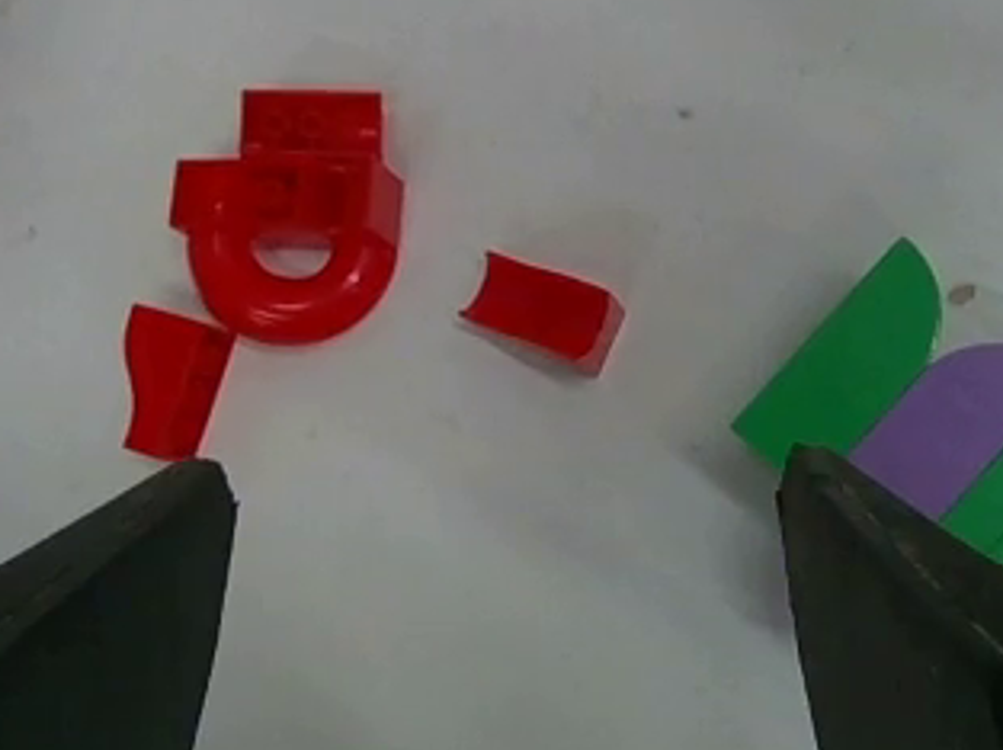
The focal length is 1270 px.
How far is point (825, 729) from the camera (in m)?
0.128
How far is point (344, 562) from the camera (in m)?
0.275
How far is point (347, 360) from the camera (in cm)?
28.5
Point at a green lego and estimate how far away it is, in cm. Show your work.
Position in the image: (866, 354)
Edge pixels: (770, 460), (935, 277)
Size in pixels = √((935 − 770)² + (460 − 277)²) = 246 px
True size ≈ 4.4 cm
Distance = focal length × true size ÷ size in pixels = 1270 × 4.4 ÷ 246 = 22.7 cm
